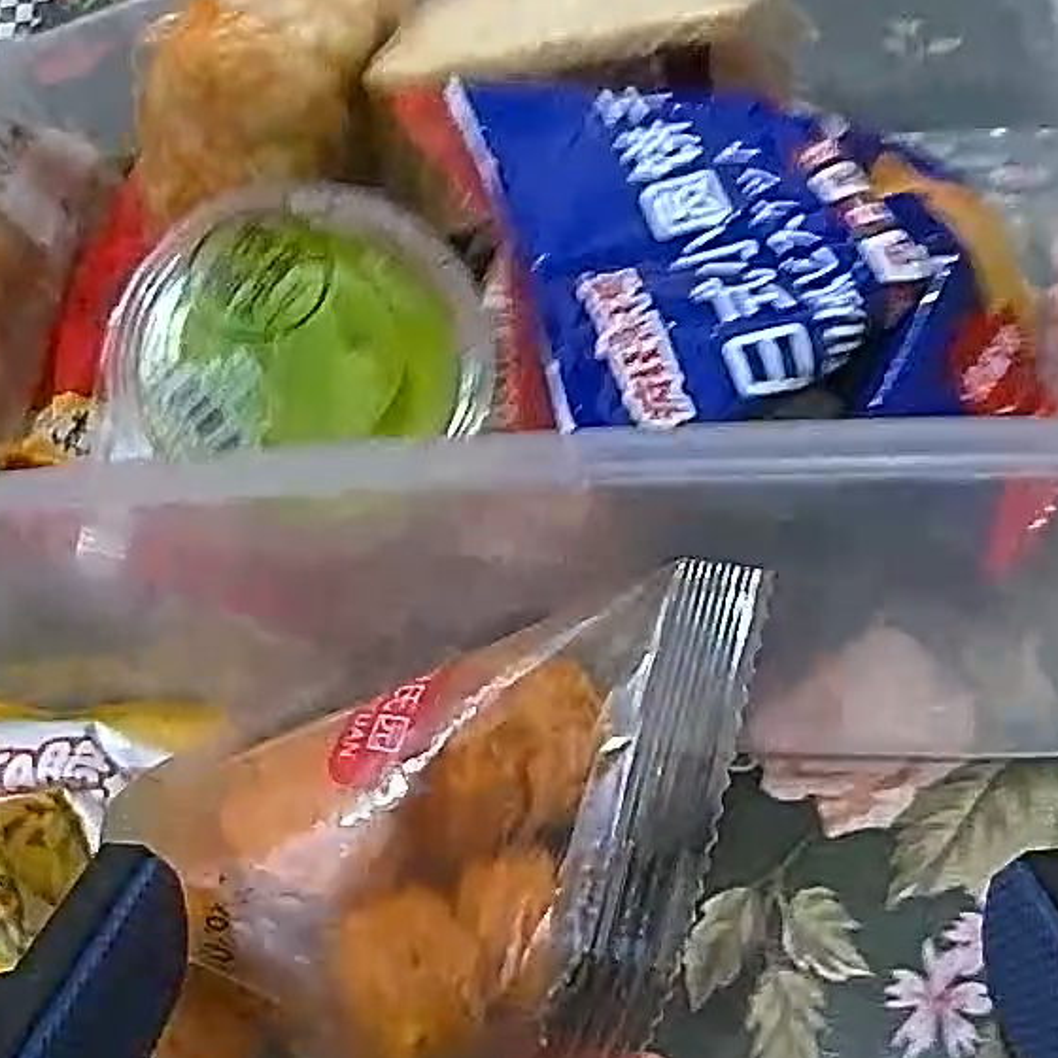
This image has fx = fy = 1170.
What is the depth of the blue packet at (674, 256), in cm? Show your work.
Real span ≈ 4.9 cm
Edge pixels: (522, 256), (905, 256)
Span in the image = 905 − 522 = 383 px
Depth = focal length × real span ÷ span in the image = 1170 × 4.9 ÷ 383 = 15.0 cm
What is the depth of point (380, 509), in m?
0.12
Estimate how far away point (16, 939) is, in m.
0.13
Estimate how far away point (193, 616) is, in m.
0.15
